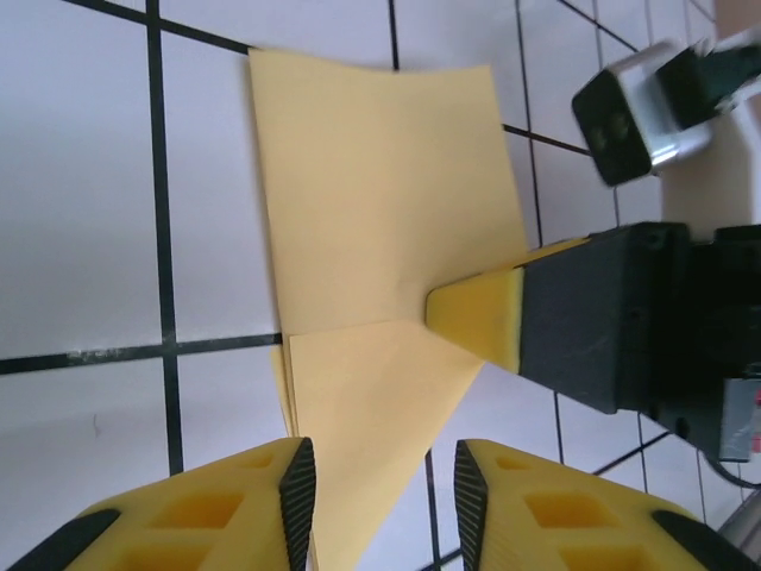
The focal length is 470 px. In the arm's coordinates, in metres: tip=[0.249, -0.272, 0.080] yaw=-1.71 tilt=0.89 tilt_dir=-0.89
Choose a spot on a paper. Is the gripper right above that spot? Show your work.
Paper: at (387, 173)
Where the gripper would land: (237, 421)
Error right in the image ~ 0.058 m
Error up in the image ~ 0.095 m
Image right, in the arm's axes = (cos(yaw), sin(yaw)) = (cos(-1.71), sin(-1.71)) = (-0.139, -0.990)
Image up, in the arm's axes = (-sin(yaw), cos(yaw)) = (0.990, -0.139)
Move = error right * image right + error up * image up = 0.058 * (-0.139, -0.990) + 0.095 * (0.990, -0.139) = (0.086, -0.071) m
Target = tip + move = (0.249, -0.272) + (0.086, -0.071) = (0.335, -0.343) m
Distance to move = sqrt(0.086**2 + (-0.071)**2) = 0.112 m
Lined up (within 0.02 m)? 0.112 >= 0.02, so no
